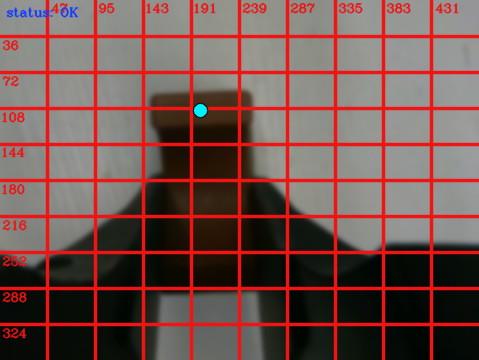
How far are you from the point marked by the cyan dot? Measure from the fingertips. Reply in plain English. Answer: approx 3.5 cm
